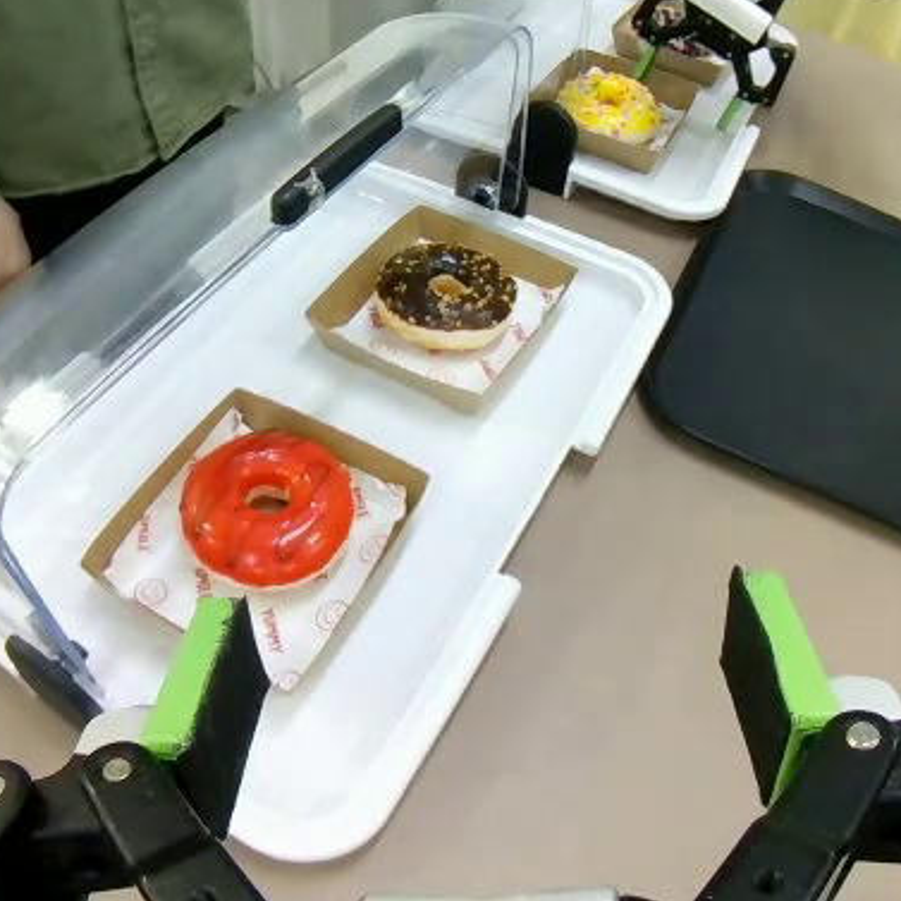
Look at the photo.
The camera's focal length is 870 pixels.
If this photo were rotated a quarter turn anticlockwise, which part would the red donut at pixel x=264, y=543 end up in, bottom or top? Bottom.
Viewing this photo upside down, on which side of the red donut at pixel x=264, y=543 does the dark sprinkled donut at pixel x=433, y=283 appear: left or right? Left.
